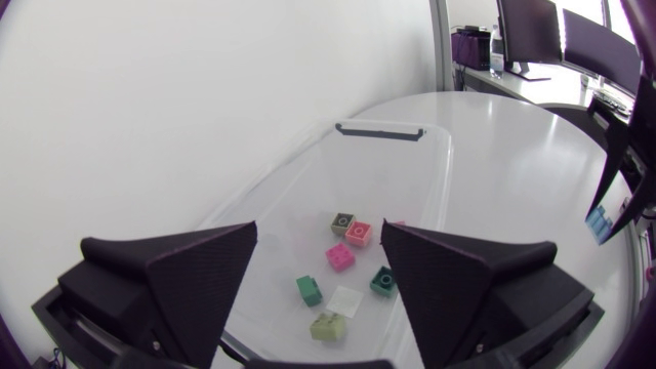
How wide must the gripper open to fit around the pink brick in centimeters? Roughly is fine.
approx. 4 cm
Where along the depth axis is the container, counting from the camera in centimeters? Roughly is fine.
approx. 29 cm
